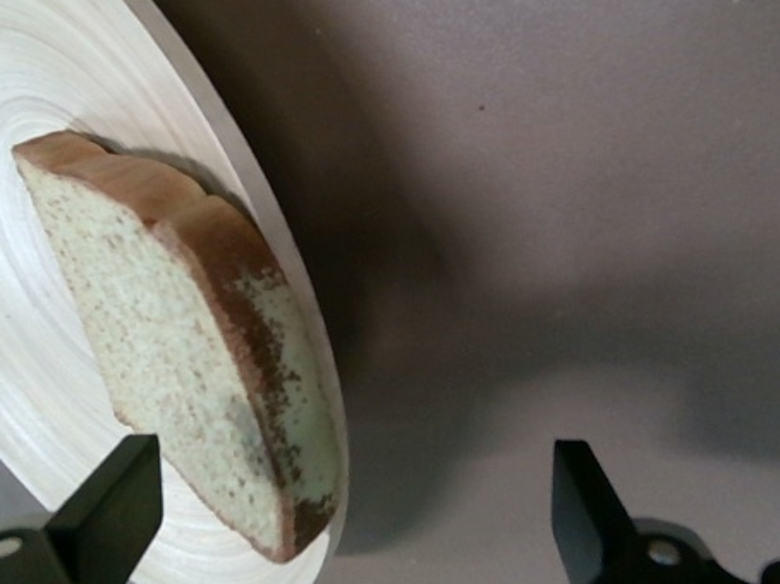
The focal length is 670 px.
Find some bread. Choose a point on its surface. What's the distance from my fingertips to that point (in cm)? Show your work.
Where the fingertips would meet: pixel (362, 452), depth ~ 16.4 cm
Bread: pixel (193, 323), depth ~ 15.5 cm
Forward = object depth - fingertip depth = 15.5 - 16.4 = -0.9 cm
Right of the fingertips ~ -3.9 cm
Down from the fingertips ~ -3.3 cm
Distance = sqrt(forward**2 + right**2 + down**2) = sqrt((-0.9)**2 + (-3.9)**2 + (-3.3)**2) = 5.2 cm
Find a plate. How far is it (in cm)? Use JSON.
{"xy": [2, 31], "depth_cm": 21.0}
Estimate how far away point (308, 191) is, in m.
0.19
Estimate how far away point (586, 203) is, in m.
0.15
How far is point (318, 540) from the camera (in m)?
0.19
